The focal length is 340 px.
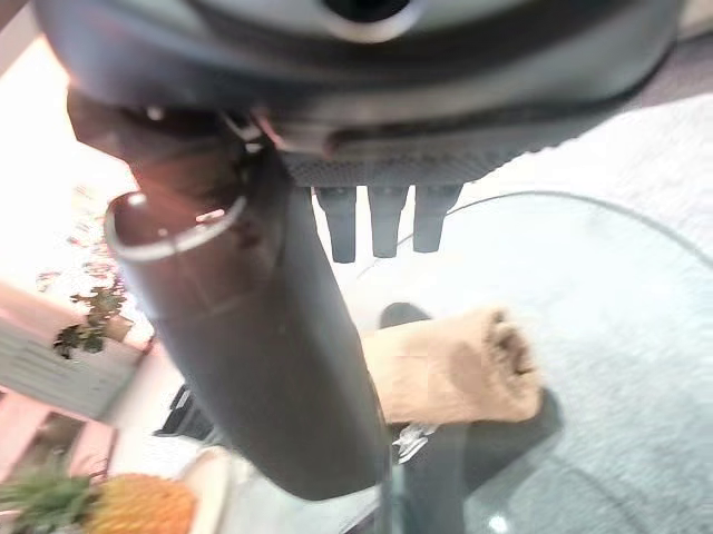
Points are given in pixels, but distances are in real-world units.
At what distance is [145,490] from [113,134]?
1.693ft

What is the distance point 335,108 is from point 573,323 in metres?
0.306

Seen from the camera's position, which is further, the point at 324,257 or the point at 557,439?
the point at 557,439

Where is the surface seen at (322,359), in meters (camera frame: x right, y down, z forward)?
(-0.007, 0.019, 0.076)

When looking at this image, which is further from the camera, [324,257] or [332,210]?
[332,210]

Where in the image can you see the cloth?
(452, 368)

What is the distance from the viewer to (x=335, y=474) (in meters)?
0.093

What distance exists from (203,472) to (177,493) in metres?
0.036

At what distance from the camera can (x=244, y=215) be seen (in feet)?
0.181

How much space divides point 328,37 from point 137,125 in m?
0.032

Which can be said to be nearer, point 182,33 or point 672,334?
point 182,33

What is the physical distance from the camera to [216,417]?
0.077 m

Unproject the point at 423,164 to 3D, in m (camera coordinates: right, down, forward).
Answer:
(0.014, -0.022, 0.065)

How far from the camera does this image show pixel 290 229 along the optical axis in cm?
6.3

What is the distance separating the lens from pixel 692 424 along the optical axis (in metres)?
0.196

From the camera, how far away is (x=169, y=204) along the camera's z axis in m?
0.056

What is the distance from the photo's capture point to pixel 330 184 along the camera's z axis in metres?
0.074

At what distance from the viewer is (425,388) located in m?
0.257
